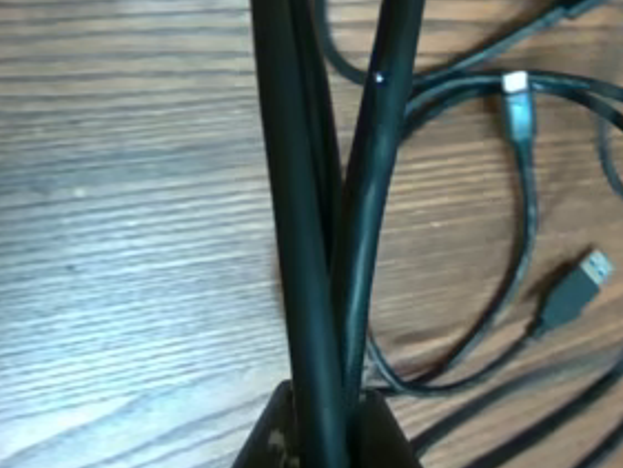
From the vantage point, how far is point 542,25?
0.248m

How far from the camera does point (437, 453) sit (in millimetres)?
328

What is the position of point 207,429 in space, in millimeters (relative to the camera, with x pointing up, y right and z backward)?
(-72, -39, -279)

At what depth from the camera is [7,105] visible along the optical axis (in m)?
0.205

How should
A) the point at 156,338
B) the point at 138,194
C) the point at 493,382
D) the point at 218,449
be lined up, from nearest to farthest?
1. the point at 138,194
2. the point at 156,338
3. the point at 218,449
4. the point at 493,382

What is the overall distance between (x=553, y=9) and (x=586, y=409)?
0.200m

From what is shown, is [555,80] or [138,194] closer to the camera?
[138,194]

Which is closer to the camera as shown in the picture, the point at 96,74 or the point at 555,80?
the point at 96,74

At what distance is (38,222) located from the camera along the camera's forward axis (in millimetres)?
223

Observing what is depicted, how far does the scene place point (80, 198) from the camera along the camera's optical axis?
224mm

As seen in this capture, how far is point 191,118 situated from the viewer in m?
0.225

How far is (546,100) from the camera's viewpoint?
266 mm

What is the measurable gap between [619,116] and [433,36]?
0.311ft

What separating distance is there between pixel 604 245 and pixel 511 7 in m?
0.120

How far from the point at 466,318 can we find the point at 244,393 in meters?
0.095

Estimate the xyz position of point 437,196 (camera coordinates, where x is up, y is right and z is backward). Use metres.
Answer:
(0.014, 0.048, -0.268)

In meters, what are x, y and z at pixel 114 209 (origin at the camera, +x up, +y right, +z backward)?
(0.008, -0.062, -0.229)

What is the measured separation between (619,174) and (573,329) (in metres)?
0.075

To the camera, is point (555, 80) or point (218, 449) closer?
point (555, 80)

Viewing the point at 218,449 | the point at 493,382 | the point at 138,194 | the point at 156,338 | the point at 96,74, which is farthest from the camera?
the point at 493,382

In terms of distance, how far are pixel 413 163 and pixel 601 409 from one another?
18.2 centimetres

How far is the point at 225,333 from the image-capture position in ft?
0.862

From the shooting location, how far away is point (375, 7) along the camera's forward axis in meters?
0.228
